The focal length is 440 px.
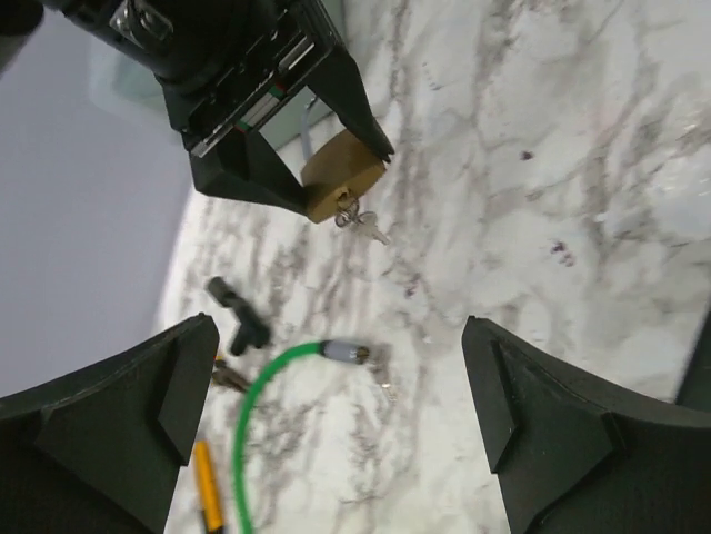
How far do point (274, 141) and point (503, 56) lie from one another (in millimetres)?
290

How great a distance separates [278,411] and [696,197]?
1.432 ft

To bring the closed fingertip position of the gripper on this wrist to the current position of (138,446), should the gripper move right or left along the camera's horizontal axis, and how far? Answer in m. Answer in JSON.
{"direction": "left", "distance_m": 0.043}

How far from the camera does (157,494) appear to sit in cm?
10.7

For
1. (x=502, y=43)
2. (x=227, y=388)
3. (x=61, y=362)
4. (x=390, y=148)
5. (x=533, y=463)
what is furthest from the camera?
(x=61, y=362)

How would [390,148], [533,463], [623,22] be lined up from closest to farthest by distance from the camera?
[533,463], [390,148], [623,22]

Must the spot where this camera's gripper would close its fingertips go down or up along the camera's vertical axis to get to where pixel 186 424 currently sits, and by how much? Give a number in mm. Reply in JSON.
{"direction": "down", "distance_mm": 25}

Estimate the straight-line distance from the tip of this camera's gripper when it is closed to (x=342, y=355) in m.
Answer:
0.27

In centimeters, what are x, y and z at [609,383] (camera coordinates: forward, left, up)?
(8.8, -5.1, -2.3)

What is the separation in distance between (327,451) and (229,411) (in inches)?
7.43

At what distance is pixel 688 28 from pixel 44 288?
2.604 feet

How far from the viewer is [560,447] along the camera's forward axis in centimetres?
8.1

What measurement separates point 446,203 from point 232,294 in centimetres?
31.9

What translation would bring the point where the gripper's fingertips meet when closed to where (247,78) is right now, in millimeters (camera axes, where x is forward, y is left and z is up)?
(41, 43, 104)

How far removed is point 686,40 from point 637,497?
1.083 feet

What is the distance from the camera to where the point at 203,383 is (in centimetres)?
13.8

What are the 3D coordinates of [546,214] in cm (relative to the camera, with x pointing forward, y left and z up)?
(32.4, -14.0, 4.3)

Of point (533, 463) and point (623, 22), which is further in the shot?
point (623, 22)

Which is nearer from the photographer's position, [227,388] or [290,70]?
[290,70]

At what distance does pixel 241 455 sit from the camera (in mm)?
539

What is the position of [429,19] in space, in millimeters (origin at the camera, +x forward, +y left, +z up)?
(426, -69, 249)

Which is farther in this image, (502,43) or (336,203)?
(502,43)

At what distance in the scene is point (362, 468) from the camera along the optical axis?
41.0 cm

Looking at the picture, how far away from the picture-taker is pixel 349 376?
436mm

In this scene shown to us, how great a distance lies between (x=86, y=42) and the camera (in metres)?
0.60

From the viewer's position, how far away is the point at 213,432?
0.59m

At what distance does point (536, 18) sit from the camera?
0.35 m
